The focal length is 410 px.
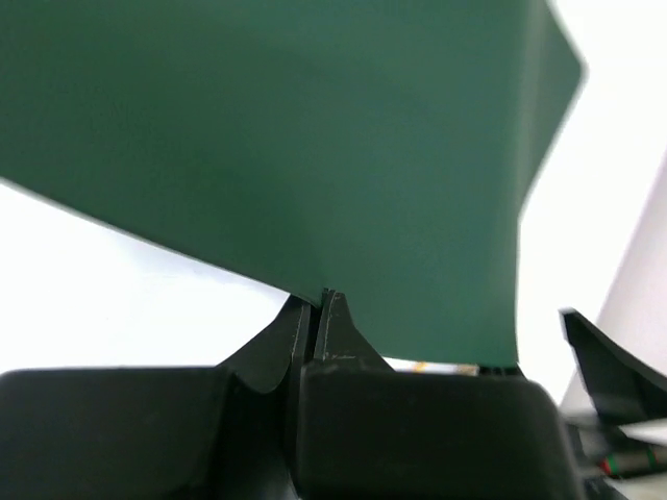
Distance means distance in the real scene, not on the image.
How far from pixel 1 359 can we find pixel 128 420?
220 mm

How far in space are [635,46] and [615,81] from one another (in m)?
0.041

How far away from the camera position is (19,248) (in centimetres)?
18.4

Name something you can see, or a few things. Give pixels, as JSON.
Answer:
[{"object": "mat", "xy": [313, 135]}]

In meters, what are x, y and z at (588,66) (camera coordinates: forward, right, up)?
(0.395, 0.249, 0.183)

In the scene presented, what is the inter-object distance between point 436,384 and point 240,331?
248 mm

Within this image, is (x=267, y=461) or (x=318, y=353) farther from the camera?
(x=318, y=353)

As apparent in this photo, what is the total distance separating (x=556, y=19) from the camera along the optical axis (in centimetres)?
34.0

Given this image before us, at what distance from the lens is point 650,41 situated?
1.470 feet

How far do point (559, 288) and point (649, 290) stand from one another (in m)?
0.250

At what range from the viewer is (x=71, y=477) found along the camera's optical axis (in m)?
0.029

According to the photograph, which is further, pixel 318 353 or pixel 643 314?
pixel 643 314

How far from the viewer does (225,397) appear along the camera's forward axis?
0.041 meters

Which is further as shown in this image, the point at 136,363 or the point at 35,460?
the point at 136,363

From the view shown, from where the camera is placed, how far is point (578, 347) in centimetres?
31.9

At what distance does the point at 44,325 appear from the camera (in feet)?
0.656

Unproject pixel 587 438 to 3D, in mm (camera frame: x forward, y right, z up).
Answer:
(243, 152, -111)

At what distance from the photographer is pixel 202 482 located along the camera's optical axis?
0.037 m
